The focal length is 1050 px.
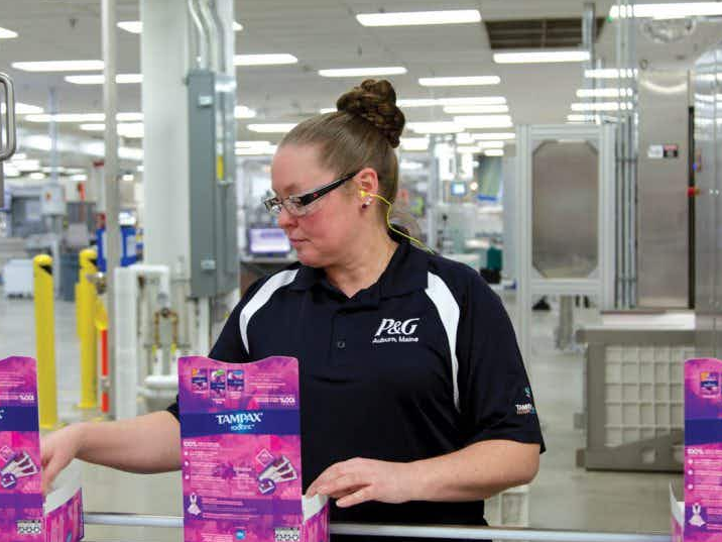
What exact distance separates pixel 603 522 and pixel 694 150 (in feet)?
9.69

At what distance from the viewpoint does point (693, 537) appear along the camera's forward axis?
4.28 ft

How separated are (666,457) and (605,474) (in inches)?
14.3

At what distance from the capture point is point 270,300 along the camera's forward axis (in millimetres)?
1951

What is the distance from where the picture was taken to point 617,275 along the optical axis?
7.06 meters

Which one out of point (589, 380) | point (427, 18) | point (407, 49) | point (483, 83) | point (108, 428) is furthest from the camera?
point (483, 83)

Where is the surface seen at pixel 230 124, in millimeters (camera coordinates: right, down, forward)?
(-835, -935, 6681)

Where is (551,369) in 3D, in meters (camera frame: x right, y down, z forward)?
(1.78, 0.93, 10.01)

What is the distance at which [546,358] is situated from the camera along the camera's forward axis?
1071cm

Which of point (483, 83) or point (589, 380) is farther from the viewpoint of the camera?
point (483, 83)

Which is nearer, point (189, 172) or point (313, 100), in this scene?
point (189, 172)

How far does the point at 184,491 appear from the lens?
4.58 ft

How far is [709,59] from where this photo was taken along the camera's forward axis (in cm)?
562

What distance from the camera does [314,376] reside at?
1840 mm

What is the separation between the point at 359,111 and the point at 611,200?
17.2ft

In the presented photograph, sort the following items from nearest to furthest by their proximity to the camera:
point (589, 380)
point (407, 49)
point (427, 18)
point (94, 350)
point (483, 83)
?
point (589, 380), point (94, 350), point (427, 18), point (407, 49), point (483, 83)

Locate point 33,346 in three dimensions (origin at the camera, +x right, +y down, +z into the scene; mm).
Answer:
(-3592, 832, 11439)

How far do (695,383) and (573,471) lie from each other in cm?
515

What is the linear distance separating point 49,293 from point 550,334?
7333 millimetres

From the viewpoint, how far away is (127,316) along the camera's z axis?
21.4 feet

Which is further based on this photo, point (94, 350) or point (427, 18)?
point (427, 18)

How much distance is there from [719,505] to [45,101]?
51.8 feet

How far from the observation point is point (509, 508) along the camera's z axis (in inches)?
165
